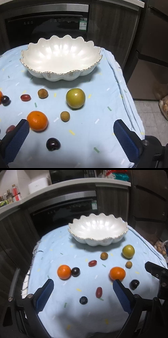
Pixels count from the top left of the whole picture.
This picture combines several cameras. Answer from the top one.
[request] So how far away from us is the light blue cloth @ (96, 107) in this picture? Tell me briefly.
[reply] The light blue cloth @ (96, 107) sits about 0.259m away.
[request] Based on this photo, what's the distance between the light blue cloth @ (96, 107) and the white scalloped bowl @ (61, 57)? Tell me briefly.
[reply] They're about 0.262m apart.
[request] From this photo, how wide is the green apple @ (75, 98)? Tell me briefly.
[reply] 0.045m
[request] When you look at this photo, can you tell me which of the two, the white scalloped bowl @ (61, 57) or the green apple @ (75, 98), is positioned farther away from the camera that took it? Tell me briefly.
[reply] I'd go with the white scalloped bowl.
